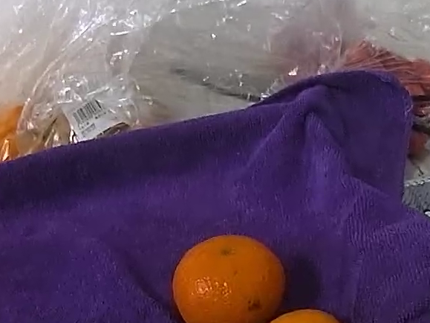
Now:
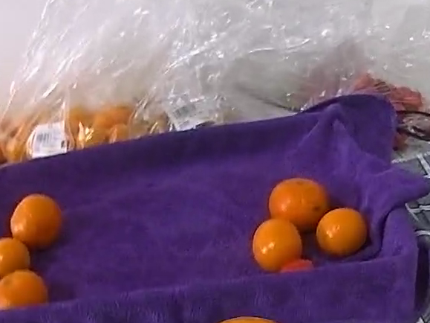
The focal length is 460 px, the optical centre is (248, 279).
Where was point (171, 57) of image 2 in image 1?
[71, 34]
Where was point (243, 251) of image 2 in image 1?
out of view
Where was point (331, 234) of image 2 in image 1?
out of view
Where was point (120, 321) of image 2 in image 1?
out of view
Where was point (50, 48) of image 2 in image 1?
out of view
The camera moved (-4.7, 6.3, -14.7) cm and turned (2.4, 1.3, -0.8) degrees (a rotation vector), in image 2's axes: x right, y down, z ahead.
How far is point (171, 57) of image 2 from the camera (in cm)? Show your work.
Same point in image 1: (71, 34)
Lens distortion: too large to triangulate
Depth ≈ 42.3 cm
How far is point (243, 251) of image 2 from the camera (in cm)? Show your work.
Same point in image 1: out of view, so can't triangulate
Depth ≈ 31.0 cm
